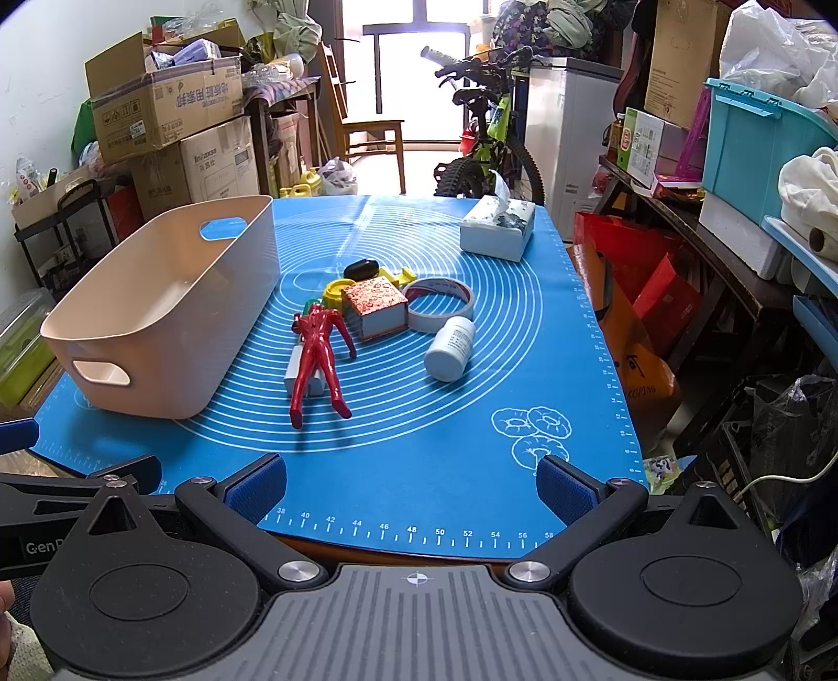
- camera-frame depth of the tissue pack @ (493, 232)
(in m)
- 0.501 meters
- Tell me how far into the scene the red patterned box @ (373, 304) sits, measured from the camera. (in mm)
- 383 millimeters
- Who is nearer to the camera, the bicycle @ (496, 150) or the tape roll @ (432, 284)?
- The tape roll
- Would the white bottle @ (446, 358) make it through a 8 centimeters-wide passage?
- Yep
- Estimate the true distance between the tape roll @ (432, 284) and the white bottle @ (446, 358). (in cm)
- 15.1 centimeters
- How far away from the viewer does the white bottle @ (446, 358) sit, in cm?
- 33.5 centimeters
